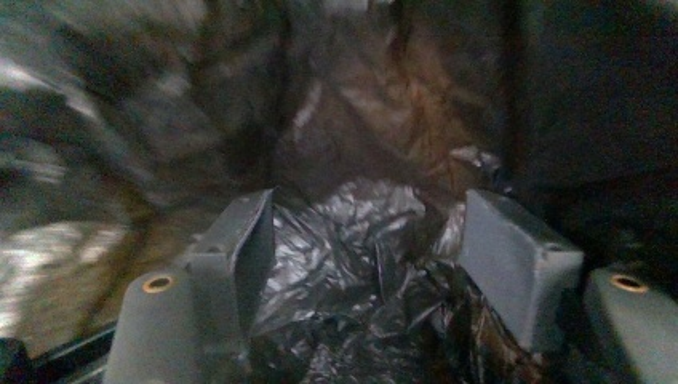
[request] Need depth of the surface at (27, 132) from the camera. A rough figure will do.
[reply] about 217 millimeters
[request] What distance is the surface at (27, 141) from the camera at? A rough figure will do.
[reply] about 221 millimeters
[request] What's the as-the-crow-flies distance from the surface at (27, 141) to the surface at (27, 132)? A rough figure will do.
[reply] about 8 millimeters
